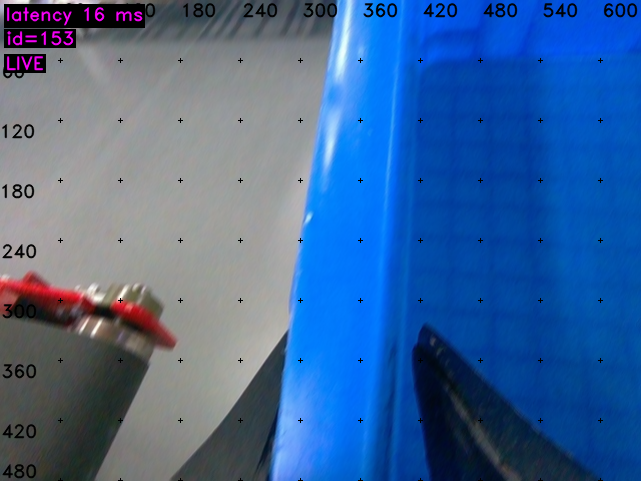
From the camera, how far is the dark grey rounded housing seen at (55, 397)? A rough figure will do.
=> Approx. 0.32 metres
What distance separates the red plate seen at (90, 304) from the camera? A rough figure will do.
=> Approx. 0.41 metres
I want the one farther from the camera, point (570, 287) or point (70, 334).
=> Point (70, 334)
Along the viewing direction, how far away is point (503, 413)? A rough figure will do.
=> Approx. 0.07 metres
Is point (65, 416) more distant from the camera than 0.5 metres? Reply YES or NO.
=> NO
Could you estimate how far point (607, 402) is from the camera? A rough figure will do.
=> Approx. 0.19 metres
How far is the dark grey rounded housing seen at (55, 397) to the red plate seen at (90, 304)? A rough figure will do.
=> Approx. 0.11 metres
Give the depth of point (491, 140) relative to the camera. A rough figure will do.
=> Approx. 0.24 metres
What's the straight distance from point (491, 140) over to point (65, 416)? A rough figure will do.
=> Approx. 0.37 metres
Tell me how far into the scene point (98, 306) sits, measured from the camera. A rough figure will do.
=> Approx. 0.41 metres
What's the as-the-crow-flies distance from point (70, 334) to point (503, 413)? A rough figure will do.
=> Approx. 0.41 metres
